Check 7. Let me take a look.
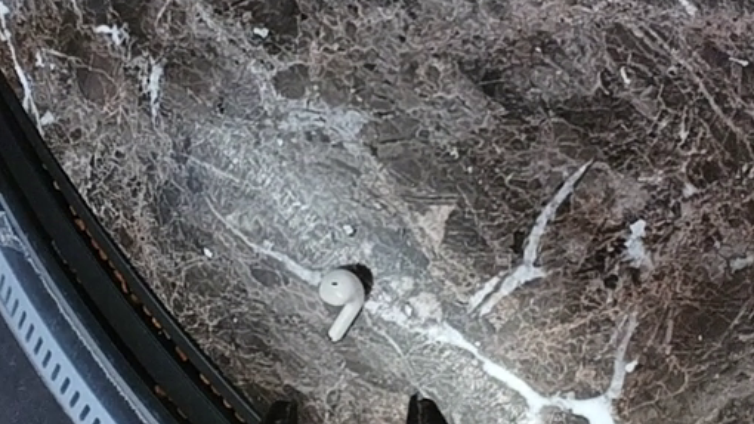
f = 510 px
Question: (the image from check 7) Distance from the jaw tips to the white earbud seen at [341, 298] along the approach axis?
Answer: Approximately 9.2 centimetres

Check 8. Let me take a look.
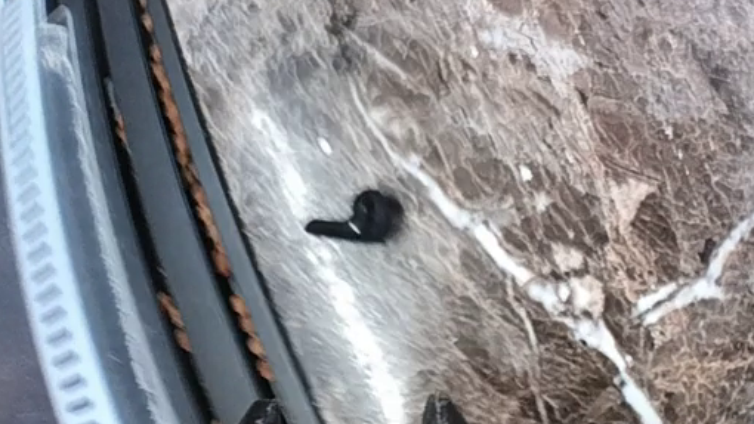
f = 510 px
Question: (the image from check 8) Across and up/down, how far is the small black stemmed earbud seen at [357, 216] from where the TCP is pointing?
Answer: 0.2 centimetres right, 0.0 centimetres up

